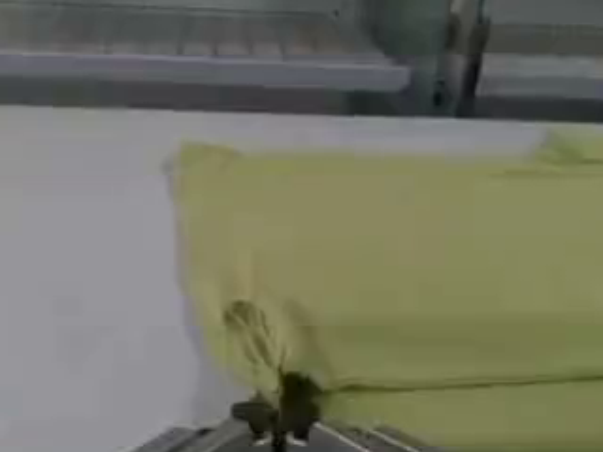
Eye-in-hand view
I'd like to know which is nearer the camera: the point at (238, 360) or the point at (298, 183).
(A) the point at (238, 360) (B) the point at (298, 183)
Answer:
(A) the point at (238, 360)
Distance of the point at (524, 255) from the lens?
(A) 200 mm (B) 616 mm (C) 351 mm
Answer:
(C) 351 mm
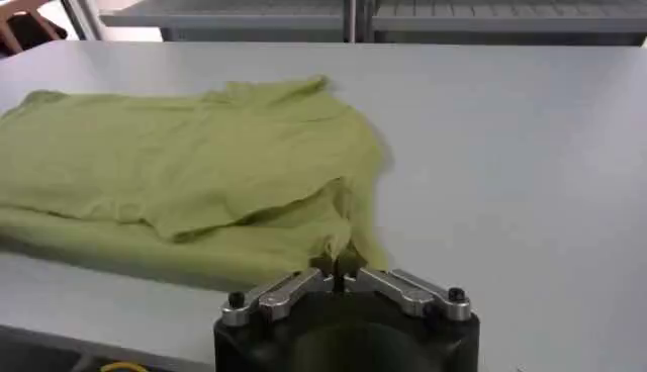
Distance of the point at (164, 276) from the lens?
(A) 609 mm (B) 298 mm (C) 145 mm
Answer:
(B) 298 mm
